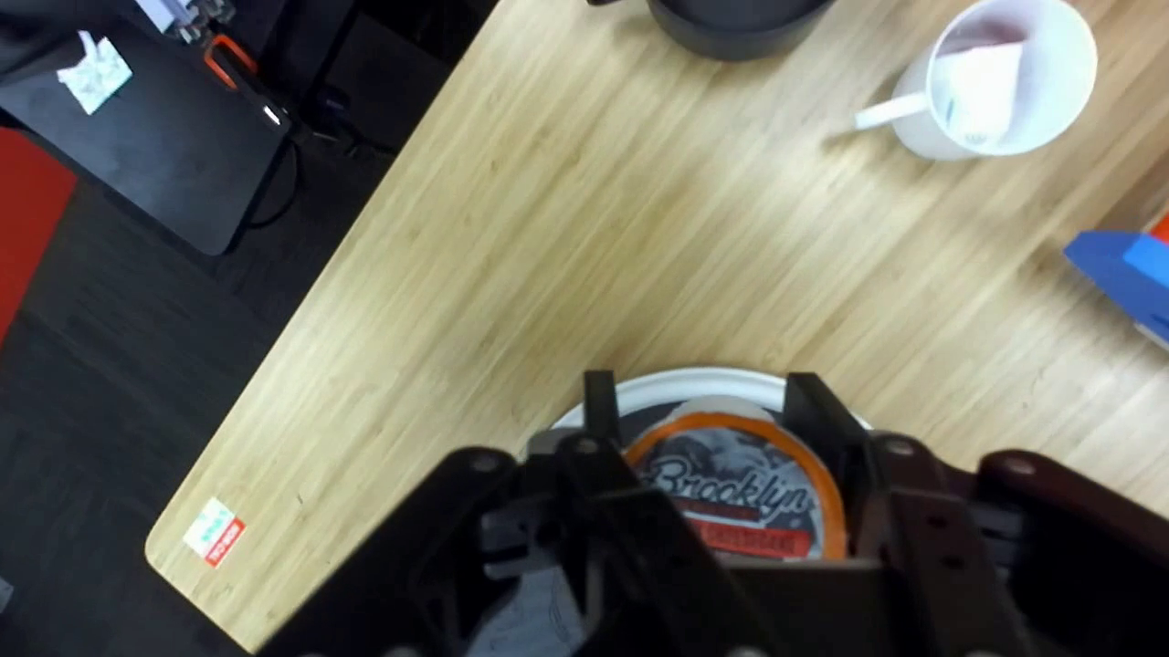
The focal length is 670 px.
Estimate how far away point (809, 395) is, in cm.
15.4
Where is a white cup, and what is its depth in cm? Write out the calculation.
Location: (1053, 92)
Opposite edges: (937, 39), (1040, 145)
Size in pixels = √((1040 - 937)² + (145 - 39)²) = 148 px
Real size ≈ 7.8 cm
Depth = focal length × real size / size in pixels = 670 × 7.8 / 148 = 35.3 cm
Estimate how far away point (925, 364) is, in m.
0.43
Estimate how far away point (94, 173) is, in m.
0.61
